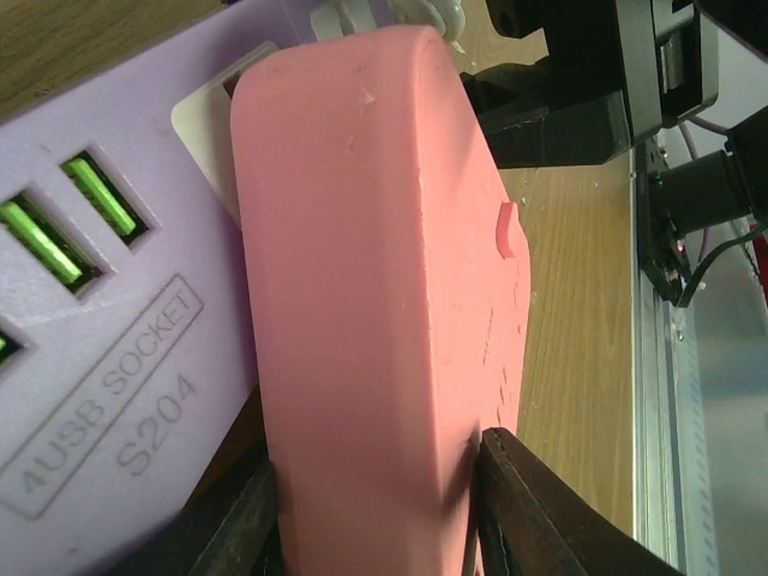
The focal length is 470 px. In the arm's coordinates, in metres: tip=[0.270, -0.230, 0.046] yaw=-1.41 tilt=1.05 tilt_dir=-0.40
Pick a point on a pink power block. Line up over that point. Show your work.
Pink power block: pixel (388, 246)
Going straight down, the gripper lands at: (385, 461)
Offset right in the image ≈ -0.030 m
Offset up in the image ≈ 0.025 m
Image right, in the arm's axes = (cos(yaw), sin(yaw)) = (cos(-1.41), sin(-1.41)) = (0.160, -0.987)
Image up, in the arm's axes = (-sin(yaw), cos(yaw)) = (0.987, 0.160)
Move = offset right × image right + offset up × image up = -0.030 × (0.160, -0.987) + 0.025 × (0.987, 0.160) = (0.020, 0.034) m
Target = tip + move = (0.270, -0.230) + (0.020, 0.034) = (0.290, -0.196) m
Distance to move = √(0.020² + 0.034²) = 0.039 m
Lined up before the move (within 0.02 m)? 0.039 ≥ 0.02, so no
